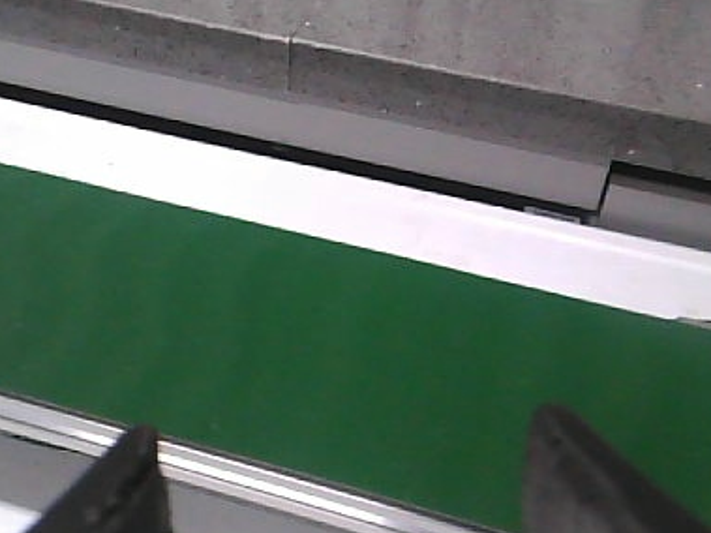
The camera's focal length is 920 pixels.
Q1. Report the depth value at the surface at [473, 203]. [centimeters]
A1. about 63.9cm

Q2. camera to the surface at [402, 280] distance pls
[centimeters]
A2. about 45.2cm

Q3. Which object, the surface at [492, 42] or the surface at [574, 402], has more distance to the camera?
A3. the surface at [492, 42]

